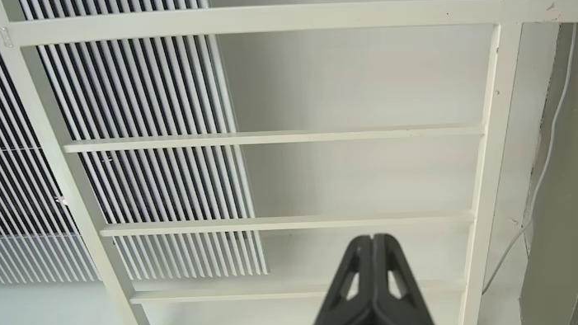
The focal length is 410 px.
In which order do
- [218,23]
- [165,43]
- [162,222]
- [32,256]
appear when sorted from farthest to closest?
[32,256] > [162,222] > [165,43] > [218,23]

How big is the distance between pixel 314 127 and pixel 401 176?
0.264 meters

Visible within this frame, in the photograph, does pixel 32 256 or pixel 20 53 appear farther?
pixel 32 256

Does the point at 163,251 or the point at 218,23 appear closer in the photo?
the point at 218,23

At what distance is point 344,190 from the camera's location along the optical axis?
1.100m

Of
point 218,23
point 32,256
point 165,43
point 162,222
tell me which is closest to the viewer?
point 218,23

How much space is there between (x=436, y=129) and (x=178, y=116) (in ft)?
1.740

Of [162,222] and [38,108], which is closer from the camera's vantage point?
[38,108]

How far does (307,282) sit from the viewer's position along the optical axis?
3.715 ft

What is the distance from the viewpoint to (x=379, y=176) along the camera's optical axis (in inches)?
42.02

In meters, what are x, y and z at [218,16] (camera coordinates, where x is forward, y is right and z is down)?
(0.731, -0.112, -0.238)

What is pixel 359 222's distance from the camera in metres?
0.834

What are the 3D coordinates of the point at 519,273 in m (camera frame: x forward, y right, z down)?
(1.002, 0.637, 0.302)

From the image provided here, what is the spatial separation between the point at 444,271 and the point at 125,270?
0.848 metres

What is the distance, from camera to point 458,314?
0.988 meters

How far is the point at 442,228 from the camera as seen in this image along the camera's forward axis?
3.557 feet

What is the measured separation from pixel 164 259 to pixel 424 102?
30.38 inches

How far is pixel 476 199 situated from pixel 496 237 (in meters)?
0.283

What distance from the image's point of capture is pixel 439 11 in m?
0.662

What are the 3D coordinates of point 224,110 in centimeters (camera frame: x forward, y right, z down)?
(89.0, -12.7, -10.4)

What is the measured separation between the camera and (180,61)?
2.811ft

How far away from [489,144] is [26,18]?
89.7 cm

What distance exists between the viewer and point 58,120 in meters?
0.893
